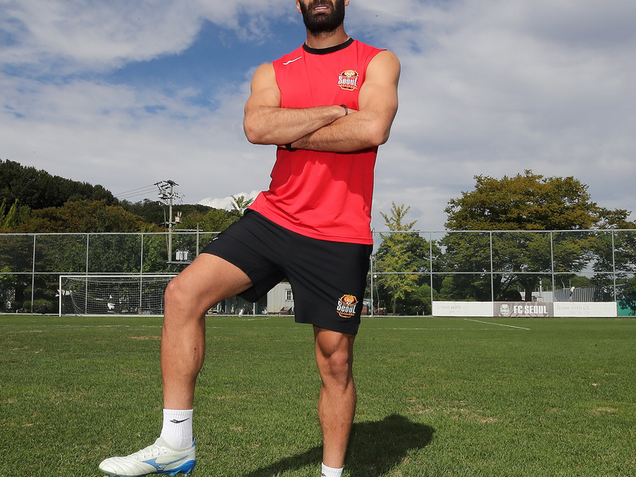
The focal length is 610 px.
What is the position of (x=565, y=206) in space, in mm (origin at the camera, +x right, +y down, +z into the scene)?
(18952, -2455, 48891)

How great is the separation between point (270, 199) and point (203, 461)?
1.39 metres

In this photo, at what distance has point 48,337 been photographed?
38.5 feet

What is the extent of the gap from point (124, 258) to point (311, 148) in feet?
99.9

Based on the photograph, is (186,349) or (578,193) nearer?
(186,349)

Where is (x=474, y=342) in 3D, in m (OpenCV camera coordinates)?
(2.82, 1.90, 11.39)

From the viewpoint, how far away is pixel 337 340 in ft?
8.10

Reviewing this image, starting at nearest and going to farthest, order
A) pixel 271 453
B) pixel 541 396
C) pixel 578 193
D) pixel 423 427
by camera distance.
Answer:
pixel 271 453 → pixel 423 427 → pixel 541 396 → pixel 578 193

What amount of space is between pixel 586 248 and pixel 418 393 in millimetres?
27345

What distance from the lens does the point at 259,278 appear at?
2478 millimetres

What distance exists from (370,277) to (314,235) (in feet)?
92.7

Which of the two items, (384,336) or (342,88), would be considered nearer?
(342,88)

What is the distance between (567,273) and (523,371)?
967 inches

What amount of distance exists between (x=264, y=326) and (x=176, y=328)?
1597 centimetres

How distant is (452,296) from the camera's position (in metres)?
30.1

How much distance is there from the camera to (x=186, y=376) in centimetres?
232

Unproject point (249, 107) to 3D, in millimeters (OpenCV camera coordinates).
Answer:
(-287, -543, 2529)

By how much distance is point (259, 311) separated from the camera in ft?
108

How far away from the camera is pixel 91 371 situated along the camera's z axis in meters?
6.31

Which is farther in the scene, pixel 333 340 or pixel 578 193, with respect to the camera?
pixel 578 193

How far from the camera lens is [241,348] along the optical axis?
9.65 m

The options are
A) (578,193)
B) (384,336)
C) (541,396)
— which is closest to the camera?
(541,396)

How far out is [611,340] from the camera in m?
12.8
